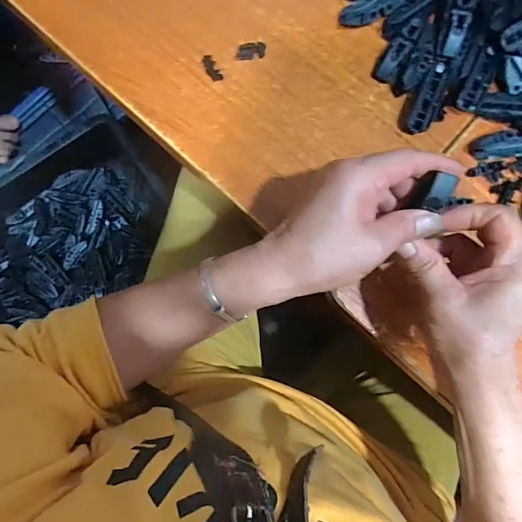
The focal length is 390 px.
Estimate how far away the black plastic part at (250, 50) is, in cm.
38.9
